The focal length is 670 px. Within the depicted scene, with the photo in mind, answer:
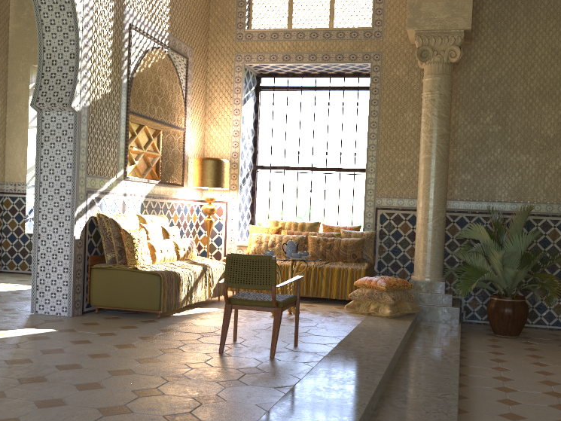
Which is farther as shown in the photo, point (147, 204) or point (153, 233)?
point (147, 204)

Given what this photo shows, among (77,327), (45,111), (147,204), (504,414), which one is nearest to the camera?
(504,414)

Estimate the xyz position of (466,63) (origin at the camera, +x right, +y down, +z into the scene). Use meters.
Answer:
(3.81, -3.00, 13.57)

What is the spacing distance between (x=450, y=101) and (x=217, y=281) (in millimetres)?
5678

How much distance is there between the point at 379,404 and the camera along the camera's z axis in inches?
262

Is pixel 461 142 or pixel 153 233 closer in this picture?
pixel 153 233

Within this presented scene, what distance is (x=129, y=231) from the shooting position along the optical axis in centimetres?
1061

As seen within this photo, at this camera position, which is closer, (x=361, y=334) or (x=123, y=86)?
(x=361, y=334)

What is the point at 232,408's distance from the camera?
574cm

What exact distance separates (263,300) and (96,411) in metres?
2.97

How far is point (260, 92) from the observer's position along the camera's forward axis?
16108 mm

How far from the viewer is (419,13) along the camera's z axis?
1275 cm

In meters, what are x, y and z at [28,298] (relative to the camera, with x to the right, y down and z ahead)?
(-4.48, 1.58, 12.11)

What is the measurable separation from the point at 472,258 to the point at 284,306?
5289 millimetres

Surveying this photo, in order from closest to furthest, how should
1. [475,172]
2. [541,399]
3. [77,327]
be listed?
[541,399] < [77,327] < [475,172]

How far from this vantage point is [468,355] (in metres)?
10.2

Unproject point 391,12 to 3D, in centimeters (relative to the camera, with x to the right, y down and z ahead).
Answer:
(232, -414, 1402)

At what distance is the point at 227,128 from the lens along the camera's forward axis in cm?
1495

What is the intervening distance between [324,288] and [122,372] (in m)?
6.50

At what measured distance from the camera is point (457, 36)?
12627 millimetres

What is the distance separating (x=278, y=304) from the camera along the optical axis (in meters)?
8.05

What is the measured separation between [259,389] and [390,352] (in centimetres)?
258

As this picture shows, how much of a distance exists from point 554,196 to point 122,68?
8.54 metres
